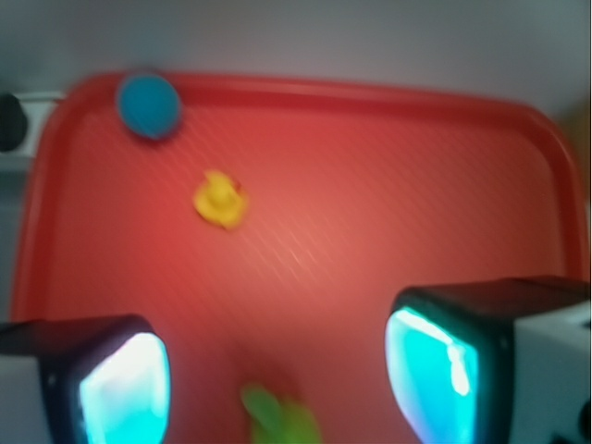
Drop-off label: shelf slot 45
1. Is pixel (x=77, y=286) less than 50 centimetres out from the lens?
Yep.
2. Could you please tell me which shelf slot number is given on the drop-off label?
Slot 45
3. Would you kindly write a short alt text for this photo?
A robot gripper hovers over a tray holding a few small, colourful objects.
4. Estimate the distance that separates pixel (x=77, y=286) and pixel (x=121, y=159). Tell me briefly.
Around 9.7 centimetres.
5. For the log: distance between pixel (x=138, y=92) and the ball at (x=147, y=104)? Tell me briefly.
Just about 1.2 centimetres.
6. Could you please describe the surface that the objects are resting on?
The objects are resting on a red tray with a raised rim.
7. Give me the range from the camera to the ball at (x=147, y=104). Tell me briefly.
That's 20.7 centimetres.
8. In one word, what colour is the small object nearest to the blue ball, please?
Yellow
